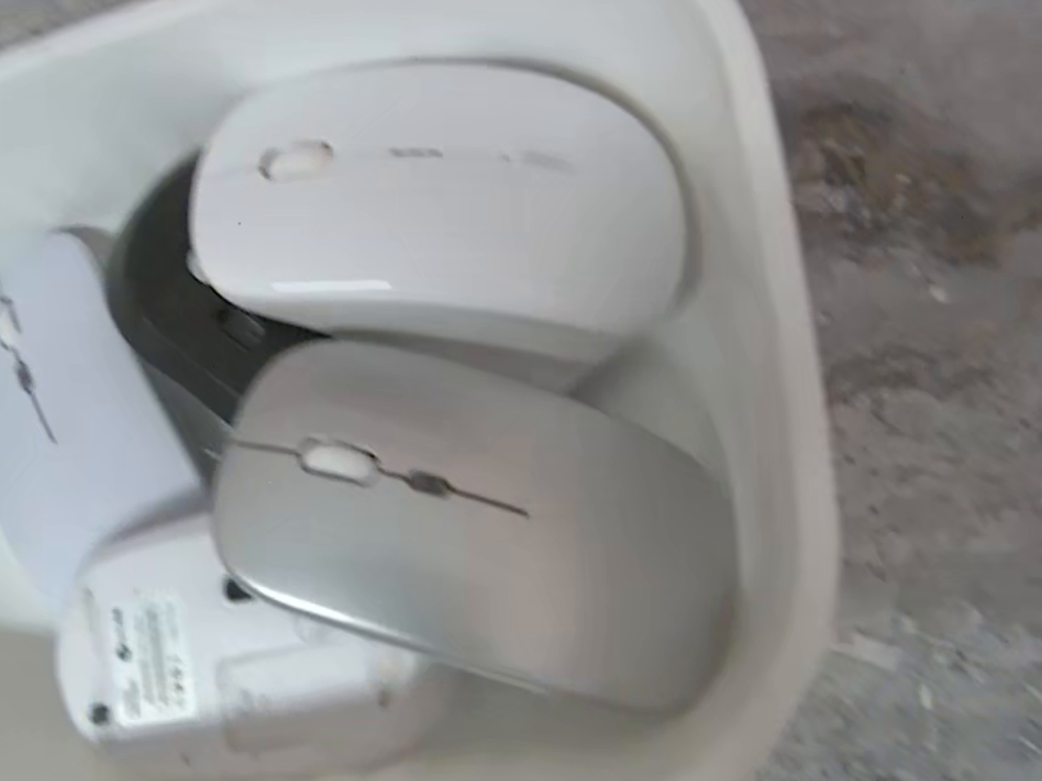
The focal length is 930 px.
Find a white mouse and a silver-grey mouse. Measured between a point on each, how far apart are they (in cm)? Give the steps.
White mouse: at (446, 207), depth ≈ 19.4 cm
Silver-grey mouse: at (436, 507), depth ≈ 18.4 cm
Gap across the image ≈ 5.8 cm
Depth gap = 19.4 − 18.4 = 1.0 cm
Straight-line distance = √(gap across the image² + depth gap²) = √(5.8² + 1.0²) = 5.9 cm
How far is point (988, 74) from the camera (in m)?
0.209
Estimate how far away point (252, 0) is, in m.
0.208
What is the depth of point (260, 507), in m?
0.187
